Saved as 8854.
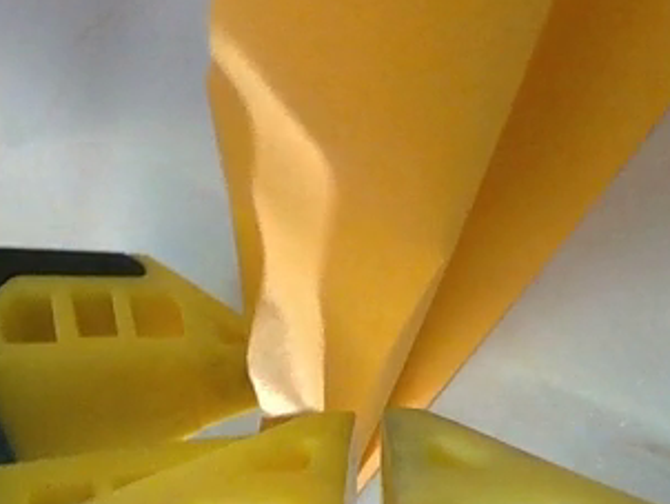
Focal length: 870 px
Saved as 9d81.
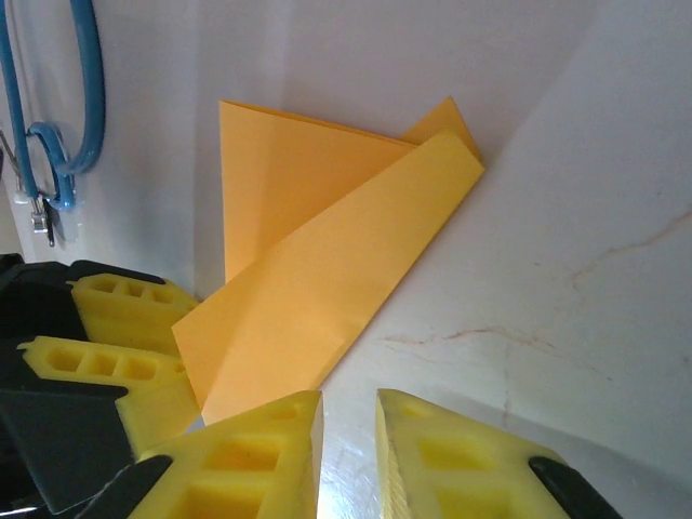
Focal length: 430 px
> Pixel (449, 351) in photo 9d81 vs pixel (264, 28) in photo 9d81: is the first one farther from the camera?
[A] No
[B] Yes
[A] No
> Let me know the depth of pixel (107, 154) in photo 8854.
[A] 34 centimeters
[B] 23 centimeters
[B] 23 centimeters
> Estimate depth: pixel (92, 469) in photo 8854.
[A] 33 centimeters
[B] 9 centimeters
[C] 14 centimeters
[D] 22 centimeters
[C] 14 centimeters
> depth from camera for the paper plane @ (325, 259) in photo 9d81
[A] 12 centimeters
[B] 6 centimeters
[A] 12 centimeters
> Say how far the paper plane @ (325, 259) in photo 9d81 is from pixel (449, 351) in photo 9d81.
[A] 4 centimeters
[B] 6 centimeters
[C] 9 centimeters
[A] 4 centimeters
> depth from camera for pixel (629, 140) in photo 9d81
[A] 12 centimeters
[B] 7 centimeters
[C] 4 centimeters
[B] 7 centimeters
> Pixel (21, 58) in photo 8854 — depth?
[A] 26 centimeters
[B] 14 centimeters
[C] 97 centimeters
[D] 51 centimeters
[A] 26 centimeters
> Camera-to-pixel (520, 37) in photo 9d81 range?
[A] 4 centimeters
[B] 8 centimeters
[B] 8 centimeters
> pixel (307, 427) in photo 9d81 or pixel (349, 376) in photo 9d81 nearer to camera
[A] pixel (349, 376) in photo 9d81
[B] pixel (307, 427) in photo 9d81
[B] pixel (307, 427) in photo 9d81
